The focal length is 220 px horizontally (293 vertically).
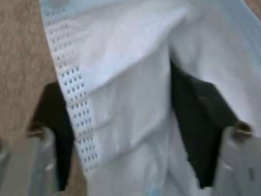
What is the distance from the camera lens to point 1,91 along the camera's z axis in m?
0.140

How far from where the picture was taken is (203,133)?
0.098m

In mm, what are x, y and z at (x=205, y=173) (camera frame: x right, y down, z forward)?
(30, 23, 96)

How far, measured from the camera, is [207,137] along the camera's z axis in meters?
0.095

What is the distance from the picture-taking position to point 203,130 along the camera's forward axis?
0.098 meters

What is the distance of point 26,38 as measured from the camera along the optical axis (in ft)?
0.468

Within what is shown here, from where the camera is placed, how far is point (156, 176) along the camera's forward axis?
0.133 meters

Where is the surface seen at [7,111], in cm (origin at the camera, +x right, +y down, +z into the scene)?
(-8.2, 0.7, 14.0)

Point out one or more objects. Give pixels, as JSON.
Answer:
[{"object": "pale blue face mask", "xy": [140, 70]}]

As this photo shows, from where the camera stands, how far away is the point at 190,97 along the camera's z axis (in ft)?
0.360

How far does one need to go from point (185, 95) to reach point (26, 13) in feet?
0.364

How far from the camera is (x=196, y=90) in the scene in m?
0.105
